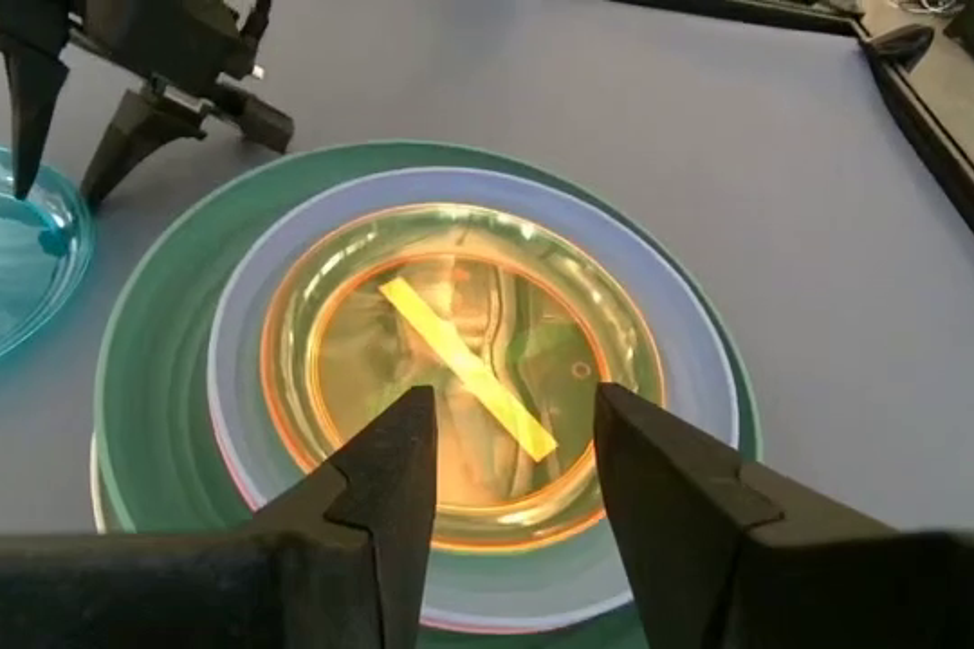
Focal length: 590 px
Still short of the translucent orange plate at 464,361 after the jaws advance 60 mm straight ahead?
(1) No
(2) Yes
2
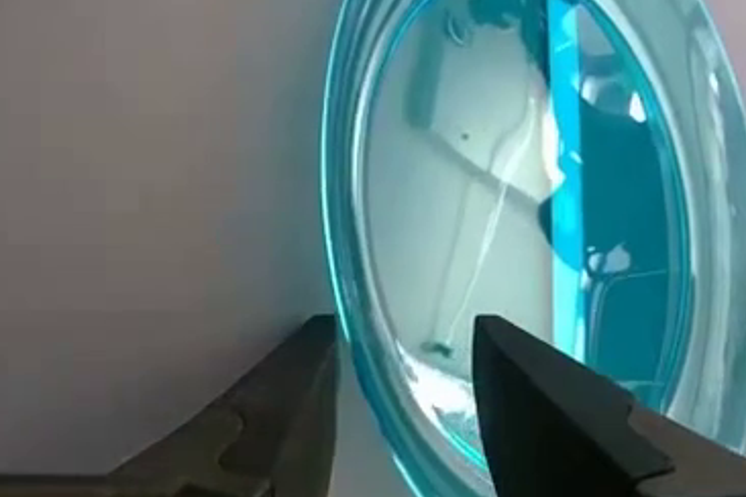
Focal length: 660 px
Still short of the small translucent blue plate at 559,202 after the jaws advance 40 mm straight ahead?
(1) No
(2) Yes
2
